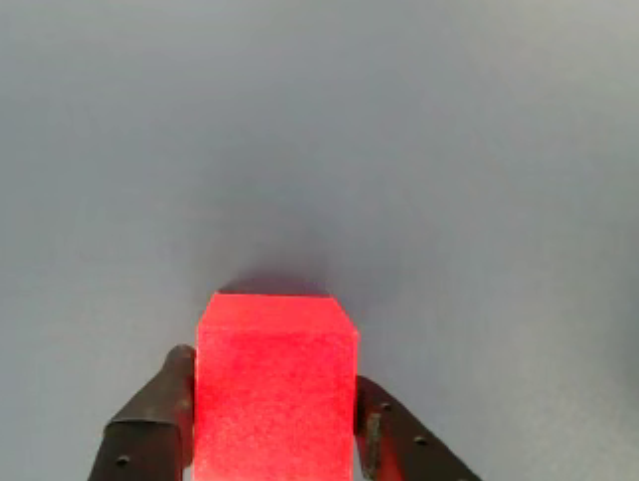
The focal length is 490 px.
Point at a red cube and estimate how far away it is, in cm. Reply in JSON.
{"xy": [270, 386], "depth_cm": 12.1}
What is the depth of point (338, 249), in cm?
16.3
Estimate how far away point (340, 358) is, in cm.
12.0
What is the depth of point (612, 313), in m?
0.163
